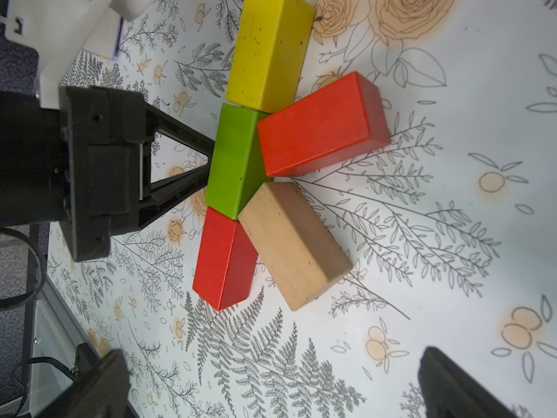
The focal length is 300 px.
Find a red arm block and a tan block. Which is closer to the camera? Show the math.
Red arm block: at (228, 253), depth ≈ 18.3 cm
Tan block: at (305, 261), depth ≈ 14.9 cm
Comparison: 14.9 < 18.3
Closer: tan block
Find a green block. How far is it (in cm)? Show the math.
Location: (237, 174)
Opposite edges: (232, 218), (253, 110)
Size in pixels = sqrt((253 - 232)^2 + (218 - 110)^2) = 110 px
Real size ≈ 6.0 cm
Depth = focal length * real size / size in pixels = 300 * 6.0 / 110 = 16.4 cm
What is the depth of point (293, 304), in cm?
15.4
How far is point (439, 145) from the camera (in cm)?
13.8
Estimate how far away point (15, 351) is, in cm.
52.9
